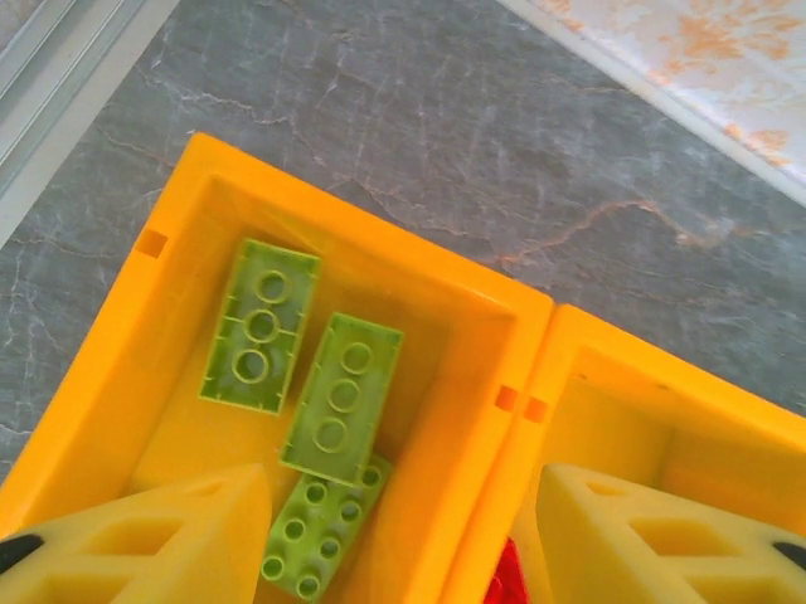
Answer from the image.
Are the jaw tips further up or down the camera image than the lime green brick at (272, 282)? The jaw tips are further down in the camera image.
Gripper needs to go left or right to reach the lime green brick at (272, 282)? Left for the lime green brick at (272, 282).
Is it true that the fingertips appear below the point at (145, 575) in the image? No.
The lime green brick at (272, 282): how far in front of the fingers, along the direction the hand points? It's 10.6 cm.
